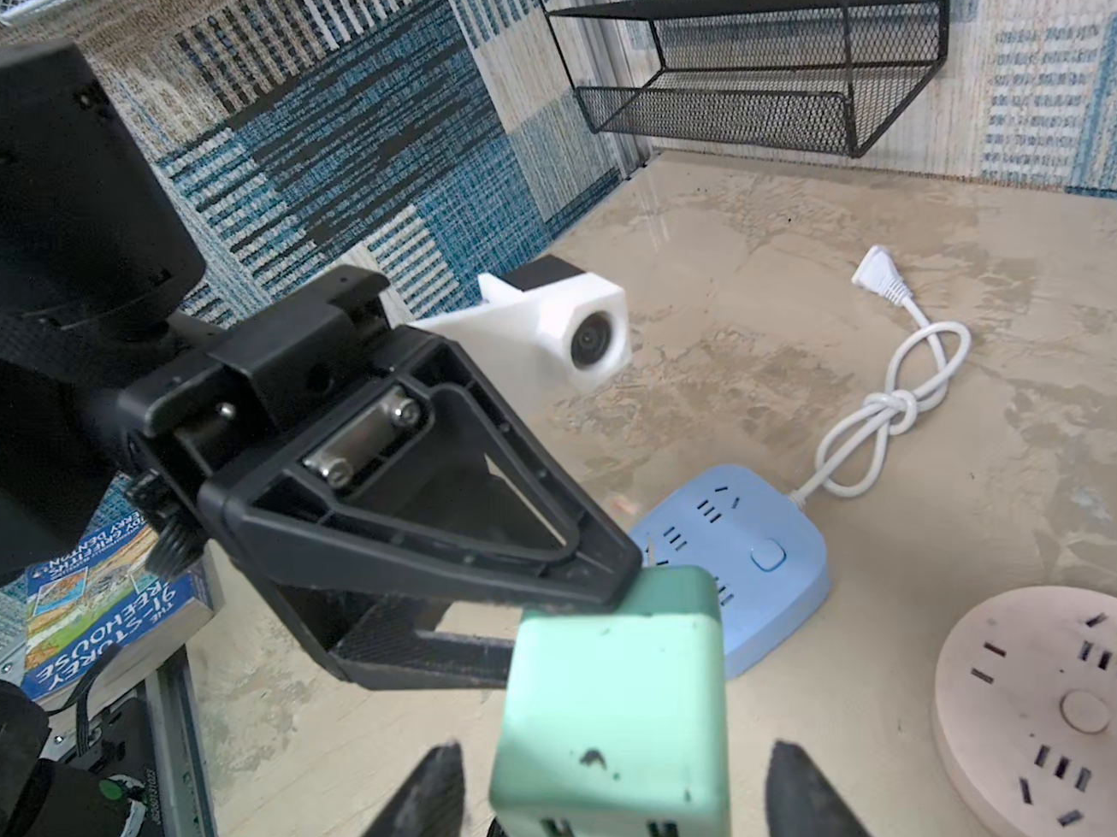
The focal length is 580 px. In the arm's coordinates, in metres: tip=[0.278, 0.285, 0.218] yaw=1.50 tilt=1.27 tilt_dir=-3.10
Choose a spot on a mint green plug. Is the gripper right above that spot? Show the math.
Mint green plug: pixel (611, 712)
Spot straight below the gripper: (617, 786)
Error right in the image ≈ 0.000 m
Error up in the image ≈ 0.010 m
Image right, in the arm's axes = (cos(yaw), sin(yaw)) = (cos(1.50), sin(1.50)) = (0.071, 0.997)
Image up, in the arm's axes = (-sin(yaw), cos(yaw)) = (-0.997, 0.071)
Move = error right * image right + error up * image up = 0.000 * (0.071, 0.997) + 0.010 * (-0.997, 0.071) = (-0.010, 0.001) m
New position = tip + move = (0.278, 0.285) + (-0.010, 0.001) = (0.268, 0.286) m
Length of the move = sqrt((-0.010)^2 + 0.001^2) = 0.010 m
Lined up (within 0.02 m)? 0.010 < 0.02, so yes
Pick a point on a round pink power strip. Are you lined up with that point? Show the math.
Round pink power strip: pixel (1090, 729)
Spot straight below the gripper: (617, 786)
Error right in the image ≈ 0.127 m
Error up in the image ≈ 0.055 m
Image right, in the arm's axes = (cos(yaw), sin(yaw)) = (cos(1.50), sin(1.50)) = (0.071, 0.997)
Image up, in the arm's axes = (-sin(yaw), cos(yaw)) = (-0.997, 0.071)
Move = error right * image right + error up * image up = 0.127 * (0.071, 0.997) + 0.055 * (-0.997, 0.071) = (-0.046, 0.131) m
New position = tip + move = (0.278, 0.285) + (-0.046, 0.131) = (0.232, 0.416) m
Length of the move = sqrt((-0.046)^2 + 0.131^2) = 0.139 m
Lined up (within 0.02 m)? 0.139 >= 0.02, so no
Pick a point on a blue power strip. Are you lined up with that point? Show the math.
Blue power strip: pixel (735, 552)
Spot straight below the gripper: (617, 786)
Error right in the image ≈ 0.009 m
Error up in the image ≈ 0.156 m
Image right, in the arm's axes = (cos(yaw), sin(yaw)) = (cos(1.50), sin(1.50)) = (0.071, 0.997)
Image up, in the arm's axes = (-sin(yaw), cos(yaw)) = (-0.997, 0.071)
Move = error right * image right + error up * image up = 0.009 * (0.071, 0.997) + 0.156 * (-0.997, 0.071) = (-0.155, 0.020) m
New position = tip + move = (0.278, 0.285) + (-0.155, 0.020) = (0.123, 0.305) m
Length of the move = sqrt((-0.155)^2 + 0.020^2) = 0.156 m
Lined up (within 0.02 m)? 0.156 >= 0.02, so no
